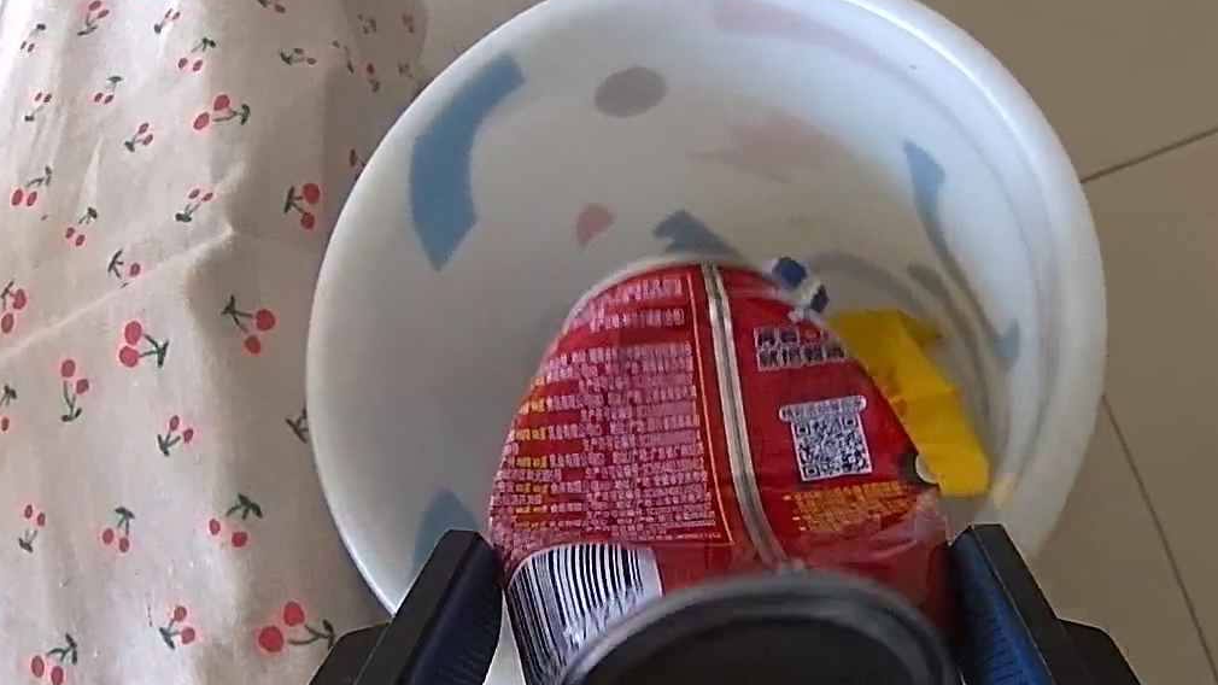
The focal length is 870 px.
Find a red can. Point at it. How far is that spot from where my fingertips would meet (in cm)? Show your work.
Where the fingertips would meet: pixel (729, 538), depth: about 12.9 cm
Red can: pixel (713, 514), depth: about 10.1 cm
Ahead = object depth - fingertip depth = 10.1 - 12.9 = -2.8 cm
Right of the fingertips: about -0.2 cm
Down from the fingertips: about -1.1 cm
Distance = sqrt(ahead^2 + right^2 + down^2) = sqrt((-2.8)^2 + (-0.2)^2 + (-1.1)^2) = 3.0 cm
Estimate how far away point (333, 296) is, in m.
0.207
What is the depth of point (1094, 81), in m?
0.548
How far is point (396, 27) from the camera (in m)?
0.402
